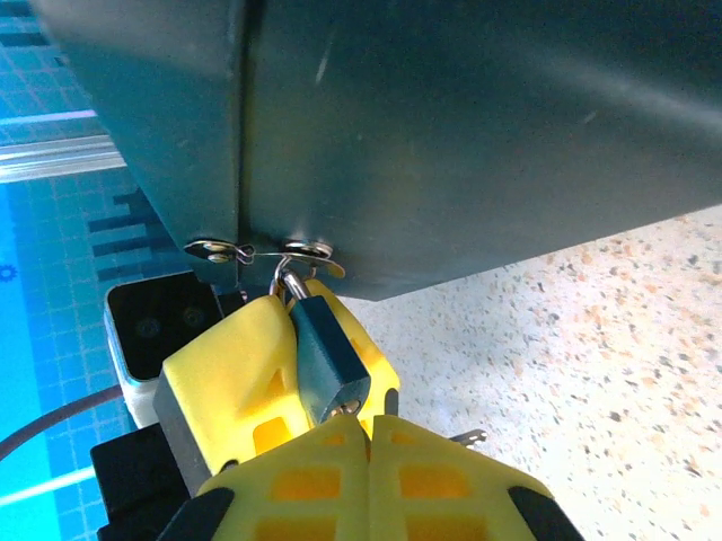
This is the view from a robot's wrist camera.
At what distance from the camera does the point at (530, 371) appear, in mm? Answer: 177
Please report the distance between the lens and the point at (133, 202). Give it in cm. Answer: 75.8
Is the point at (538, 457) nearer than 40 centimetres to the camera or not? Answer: yes
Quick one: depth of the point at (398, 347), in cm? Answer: 32.1
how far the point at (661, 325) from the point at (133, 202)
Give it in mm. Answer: 809
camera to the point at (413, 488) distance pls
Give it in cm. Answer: 7.1
